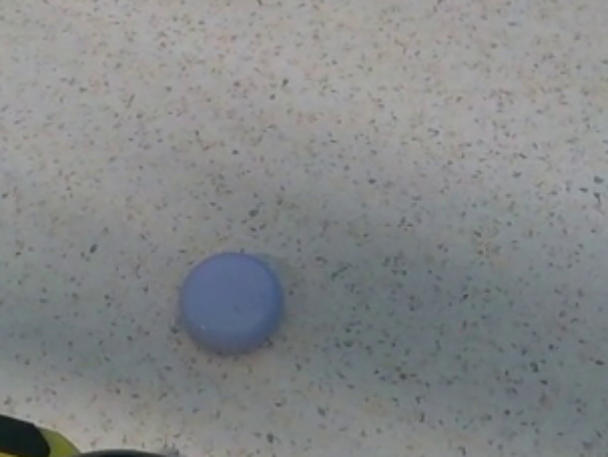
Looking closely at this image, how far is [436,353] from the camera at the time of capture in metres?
0.371

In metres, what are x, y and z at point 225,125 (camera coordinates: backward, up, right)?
(-0.437, 0.056, -0.044)

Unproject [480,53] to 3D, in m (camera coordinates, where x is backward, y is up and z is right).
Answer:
(-0.454, 0.095, 0.095)

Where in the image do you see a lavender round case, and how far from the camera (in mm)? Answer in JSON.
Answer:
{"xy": [231, 301], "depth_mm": 366}

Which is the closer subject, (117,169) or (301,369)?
(301,369)

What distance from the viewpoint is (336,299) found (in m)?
0.385

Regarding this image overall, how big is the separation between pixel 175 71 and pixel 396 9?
0.131m

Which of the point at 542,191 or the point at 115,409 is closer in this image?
the point at 115,409

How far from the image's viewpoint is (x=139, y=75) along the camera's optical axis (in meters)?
0.456

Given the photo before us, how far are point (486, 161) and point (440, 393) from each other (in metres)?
0.127

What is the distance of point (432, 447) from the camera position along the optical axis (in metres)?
0.350

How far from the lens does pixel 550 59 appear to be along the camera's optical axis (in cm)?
45.0

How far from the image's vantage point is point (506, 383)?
363 mm

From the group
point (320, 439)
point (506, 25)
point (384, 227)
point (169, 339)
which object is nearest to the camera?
point (320, 439)

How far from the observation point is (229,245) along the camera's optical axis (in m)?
0.401

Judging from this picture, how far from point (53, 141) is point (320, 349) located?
0.636 feet

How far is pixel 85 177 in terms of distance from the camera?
424mm
